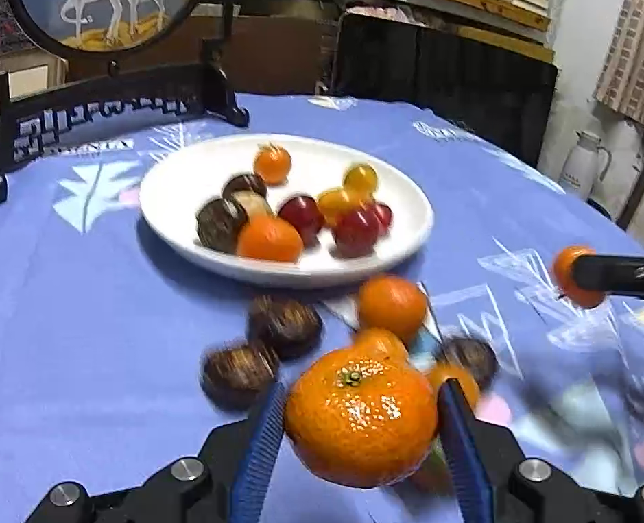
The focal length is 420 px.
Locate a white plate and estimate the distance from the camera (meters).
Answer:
[201,171], 0.411 meters

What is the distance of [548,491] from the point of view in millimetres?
61

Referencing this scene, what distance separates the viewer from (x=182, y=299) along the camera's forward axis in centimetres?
28.0

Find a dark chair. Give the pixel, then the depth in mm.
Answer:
(448,75), 1401 mm

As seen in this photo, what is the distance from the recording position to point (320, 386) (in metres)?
0.111

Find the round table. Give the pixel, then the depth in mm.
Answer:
[22, 314], 242 mm

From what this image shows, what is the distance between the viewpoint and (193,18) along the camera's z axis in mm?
1126

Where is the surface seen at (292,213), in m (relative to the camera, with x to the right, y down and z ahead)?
(-0.023, -0.037, 0.323)

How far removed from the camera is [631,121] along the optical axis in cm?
126.6

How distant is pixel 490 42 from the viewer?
1.398m

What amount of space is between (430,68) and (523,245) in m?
1.186

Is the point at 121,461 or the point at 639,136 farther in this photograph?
the point at 639,136

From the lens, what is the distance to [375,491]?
17.9 cm

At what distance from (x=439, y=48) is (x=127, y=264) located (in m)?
1.412

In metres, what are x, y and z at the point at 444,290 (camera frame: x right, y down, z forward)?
(0.098, 0.023, 0.330)

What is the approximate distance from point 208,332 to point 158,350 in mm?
35

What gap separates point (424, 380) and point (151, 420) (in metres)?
0.153

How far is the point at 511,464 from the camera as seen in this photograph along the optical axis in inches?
2.94

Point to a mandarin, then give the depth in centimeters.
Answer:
(361, 422), 10.0 centimeters

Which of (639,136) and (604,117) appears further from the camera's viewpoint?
(604,117)

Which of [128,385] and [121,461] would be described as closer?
[121,461]
